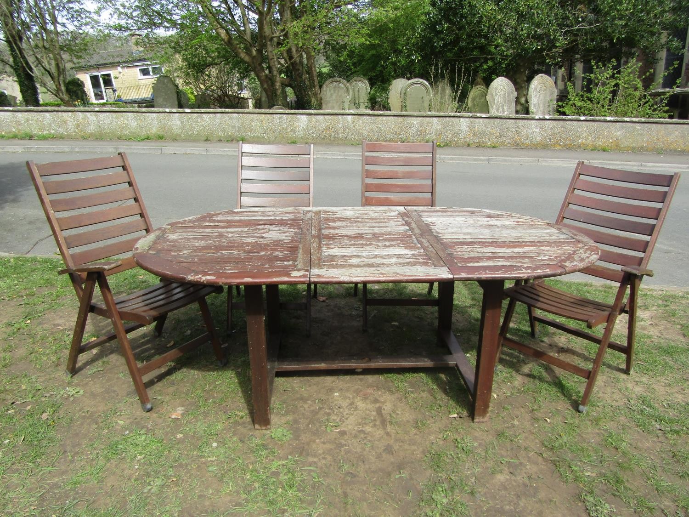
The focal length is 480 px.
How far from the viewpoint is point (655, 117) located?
1242cm

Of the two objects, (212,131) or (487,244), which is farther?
(212,131)

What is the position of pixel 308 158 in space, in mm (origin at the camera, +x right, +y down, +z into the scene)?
(-279, -775, 3688)

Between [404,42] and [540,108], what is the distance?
31.2ft

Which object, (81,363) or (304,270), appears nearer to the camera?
(304,270)

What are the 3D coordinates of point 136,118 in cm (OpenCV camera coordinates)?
(-531, -357, 1217)

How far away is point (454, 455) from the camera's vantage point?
2.23 m

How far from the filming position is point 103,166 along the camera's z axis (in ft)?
10.1

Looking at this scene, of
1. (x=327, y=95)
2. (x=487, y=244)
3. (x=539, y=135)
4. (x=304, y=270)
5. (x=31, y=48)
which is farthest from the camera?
(x=31, y=48)

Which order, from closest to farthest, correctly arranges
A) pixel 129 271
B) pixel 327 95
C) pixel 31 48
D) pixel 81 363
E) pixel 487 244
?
pixel 487 244 < pixel 81 363 < pixel 129 271 < pixel 327 95 < pixel 31 48

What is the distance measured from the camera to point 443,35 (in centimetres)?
1930

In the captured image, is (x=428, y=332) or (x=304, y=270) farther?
(x=428, y=332)

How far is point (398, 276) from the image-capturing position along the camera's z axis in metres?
1.99

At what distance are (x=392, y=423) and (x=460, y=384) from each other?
0.55 metres

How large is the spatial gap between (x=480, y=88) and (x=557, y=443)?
49.5 ft

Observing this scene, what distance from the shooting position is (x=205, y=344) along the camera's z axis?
3.23 m

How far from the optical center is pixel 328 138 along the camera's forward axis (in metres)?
11.8

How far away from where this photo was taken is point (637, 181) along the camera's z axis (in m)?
2.94

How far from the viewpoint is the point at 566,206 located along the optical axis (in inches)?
129

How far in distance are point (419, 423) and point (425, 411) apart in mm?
107

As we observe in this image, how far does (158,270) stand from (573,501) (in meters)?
2.00

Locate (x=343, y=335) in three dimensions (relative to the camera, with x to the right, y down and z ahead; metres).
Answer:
(-0.01, 0.54, 3.35)

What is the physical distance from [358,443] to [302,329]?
1.27 meters
